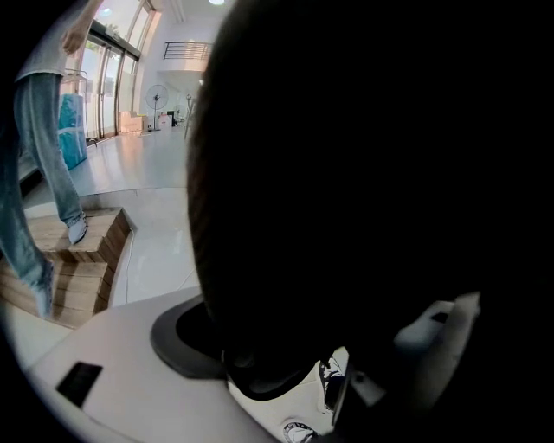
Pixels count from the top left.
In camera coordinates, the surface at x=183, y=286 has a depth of 0.483 m.
